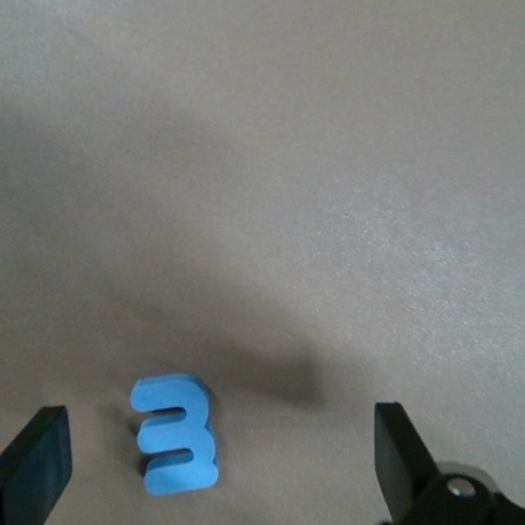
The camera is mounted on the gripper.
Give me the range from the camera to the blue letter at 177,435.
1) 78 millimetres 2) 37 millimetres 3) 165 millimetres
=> 3) 165 millimetres
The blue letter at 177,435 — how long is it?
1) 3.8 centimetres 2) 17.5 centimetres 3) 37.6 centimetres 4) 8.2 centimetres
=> 1) 3.8 centimetres
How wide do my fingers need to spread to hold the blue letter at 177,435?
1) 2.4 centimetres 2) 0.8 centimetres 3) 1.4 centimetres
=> 1) 2.4 centimetres
